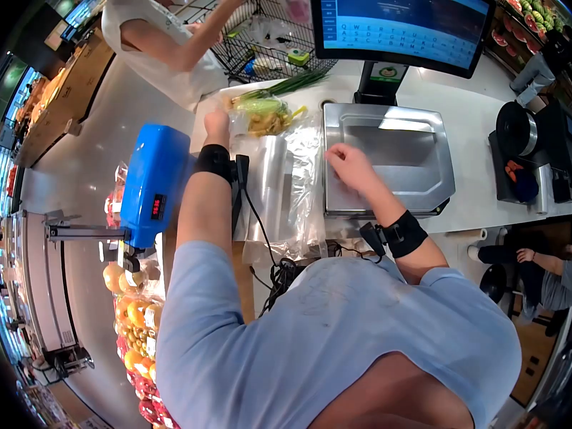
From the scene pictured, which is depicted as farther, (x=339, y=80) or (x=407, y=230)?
(x=339, y=80)

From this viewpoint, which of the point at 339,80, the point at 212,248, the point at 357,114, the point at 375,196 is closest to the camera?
the point at 212,248

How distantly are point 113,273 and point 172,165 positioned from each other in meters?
0.495

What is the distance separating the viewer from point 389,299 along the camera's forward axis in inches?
10.23

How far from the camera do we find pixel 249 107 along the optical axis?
26.30 inches

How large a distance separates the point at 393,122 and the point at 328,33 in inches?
12.32

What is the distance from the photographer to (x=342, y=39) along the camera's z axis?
0.316 metres

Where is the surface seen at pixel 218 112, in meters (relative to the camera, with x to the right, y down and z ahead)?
(-0.168, -0.246, 0.479)

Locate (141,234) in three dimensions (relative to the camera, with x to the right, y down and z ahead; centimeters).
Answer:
(-28.5, 4.0, 36.7)

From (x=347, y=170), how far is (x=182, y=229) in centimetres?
30.4

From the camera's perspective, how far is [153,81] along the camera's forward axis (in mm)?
604

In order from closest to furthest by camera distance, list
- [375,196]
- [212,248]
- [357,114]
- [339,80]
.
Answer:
[212,248], [375,196], [357,114], [339,80]

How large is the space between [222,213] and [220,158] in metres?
0.118

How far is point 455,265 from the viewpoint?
4.098 ft

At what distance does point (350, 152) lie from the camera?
402 millimetres

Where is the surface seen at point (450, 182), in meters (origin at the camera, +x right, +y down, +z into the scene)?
(0.430, -0.082, 0.455)

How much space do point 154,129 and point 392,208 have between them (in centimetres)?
47.8

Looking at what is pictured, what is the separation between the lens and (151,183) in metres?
0.358

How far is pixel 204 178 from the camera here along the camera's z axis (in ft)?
1.185

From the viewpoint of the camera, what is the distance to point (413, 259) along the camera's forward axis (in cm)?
34.4

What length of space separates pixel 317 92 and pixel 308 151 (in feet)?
0.794

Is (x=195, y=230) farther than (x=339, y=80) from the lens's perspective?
No

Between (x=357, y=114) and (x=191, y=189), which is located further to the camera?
(x=357, y=114)
